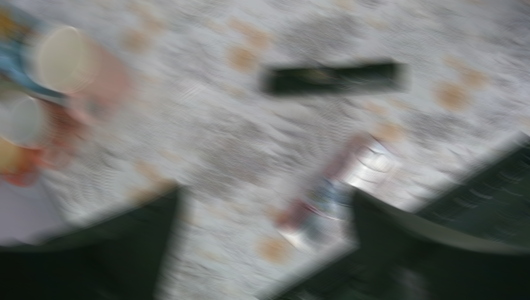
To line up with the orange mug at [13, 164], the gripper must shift left.
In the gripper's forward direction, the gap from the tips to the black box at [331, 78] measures 0.235 meters.
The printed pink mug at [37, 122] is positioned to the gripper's left.
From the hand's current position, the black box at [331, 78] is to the right.
